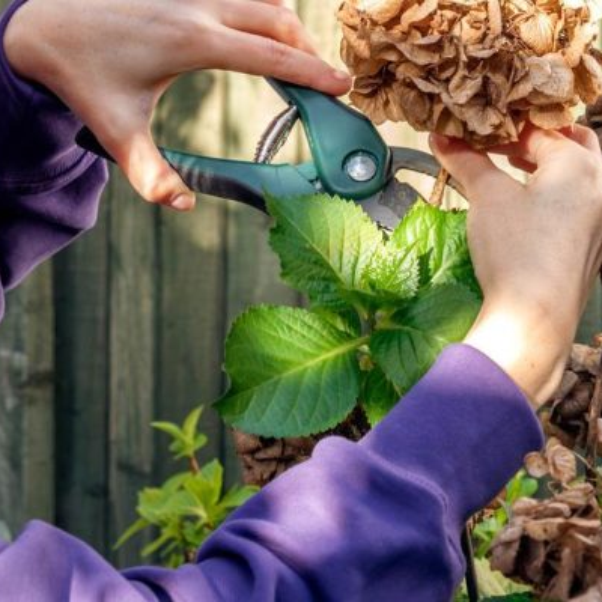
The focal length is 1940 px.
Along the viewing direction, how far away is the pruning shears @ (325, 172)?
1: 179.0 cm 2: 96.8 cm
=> 2: 96.8 cm
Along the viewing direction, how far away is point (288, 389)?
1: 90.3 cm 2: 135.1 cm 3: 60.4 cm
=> 1: 90.3 cm
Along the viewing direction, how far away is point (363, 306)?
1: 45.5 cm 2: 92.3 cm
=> 2: 92.3 cm
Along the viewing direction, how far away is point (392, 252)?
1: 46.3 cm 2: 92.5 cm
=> 2: 92.5 cm
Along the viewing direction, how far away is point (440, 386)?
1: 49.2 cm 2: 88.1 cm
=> 2: 88.1 cm
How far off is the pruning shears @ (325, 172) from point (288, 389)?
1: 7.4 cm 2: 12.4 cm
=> 2: 12.4 cm
